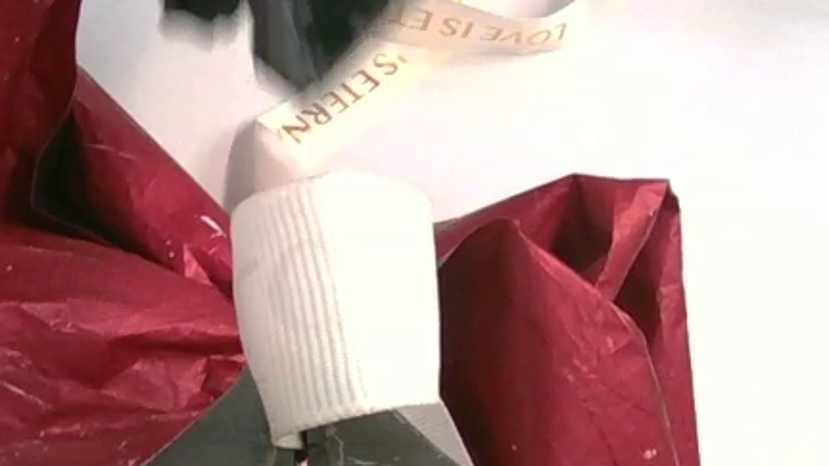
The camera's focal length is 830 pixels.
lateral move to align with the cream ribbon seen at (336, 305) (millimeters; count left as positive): -4
